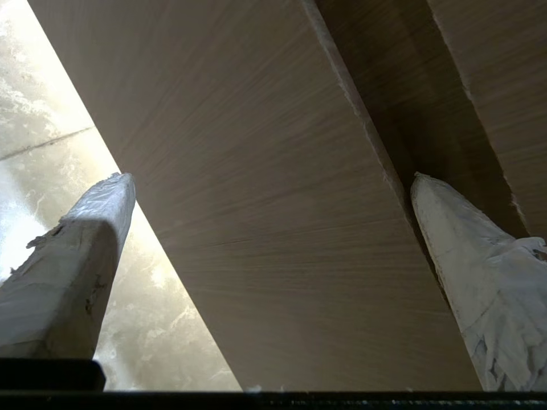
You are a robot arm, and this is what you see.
nearer item, the point at 23,221 vs the point at 392,251 = point at 392,251
est. distance the point at 160,91 to the point at 333,167 (centimeters) = 11.3
depth to the point at 333,167 (centimeters) = 13.3
the point at 160,91 distance from viewpoint (centimeters) = 19.4
